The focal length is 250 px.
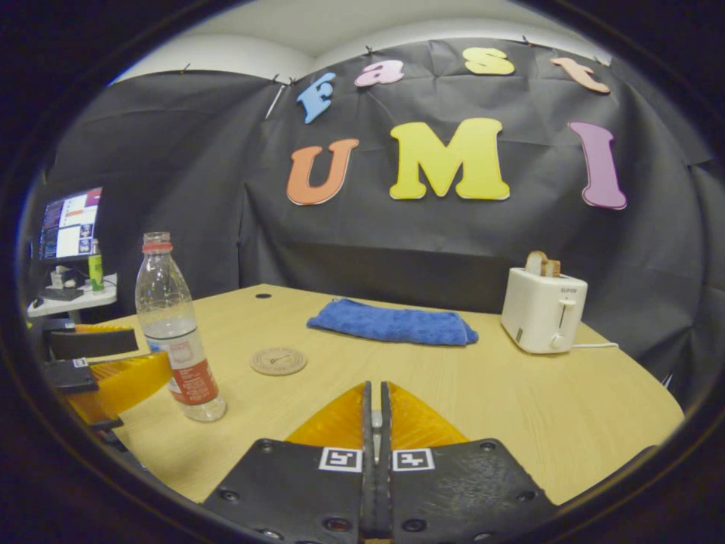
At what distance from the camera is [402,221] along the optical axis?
783 mm

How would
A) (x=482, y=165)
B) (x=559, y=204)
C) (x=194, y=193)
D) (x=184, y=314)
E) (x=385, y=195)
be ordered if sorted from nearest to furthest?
(x=184, y=314)
(x=559, y=204)
(x=482, y=165)
(x=385, y=195)
(x=194, y=193)

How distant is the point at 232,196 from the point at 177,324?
134.2 centimetres

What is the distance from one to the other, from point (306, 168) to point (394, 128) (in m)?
0.456

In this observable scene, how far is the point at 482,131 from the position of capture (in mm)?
596

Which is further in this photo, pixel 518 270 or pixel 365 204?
pixel 365 204

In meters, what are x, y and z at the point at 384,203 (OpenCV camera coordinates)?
(0.074, -0.266, 0.816)

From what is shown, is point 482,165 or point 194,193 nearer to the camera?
point 482,165

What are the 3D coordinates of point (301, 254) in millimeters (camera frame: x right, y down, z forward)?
(-257, -90, 1035)

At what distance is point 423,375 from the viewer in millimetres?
329

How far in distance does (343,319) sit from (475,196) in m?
0.531

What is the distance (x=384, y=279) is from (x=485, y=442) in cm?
78.1

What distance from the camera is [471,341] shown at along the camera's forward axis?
44.2 centimetres

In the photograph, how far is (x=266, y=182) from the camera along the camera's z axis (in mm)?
1177

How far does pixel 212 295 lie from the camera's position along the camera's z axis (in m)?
1.220

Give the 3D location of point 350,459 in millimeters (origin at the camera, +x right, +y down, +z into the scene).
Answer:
(-5, 69, 59)

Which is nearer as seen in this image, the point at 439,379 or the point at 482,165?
the point at 439,379

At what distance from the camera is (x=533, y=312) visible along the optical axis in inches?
14.84

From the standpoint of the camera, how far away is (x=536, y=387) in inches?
10.17

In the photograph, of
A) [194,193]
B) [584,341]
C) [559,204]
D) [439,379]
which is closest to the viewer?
[439,379]

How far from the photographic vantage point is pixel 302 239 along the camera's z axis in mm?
1019

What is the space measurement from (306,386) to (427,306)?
56.1cm

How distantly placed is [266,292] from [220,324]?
370 mm
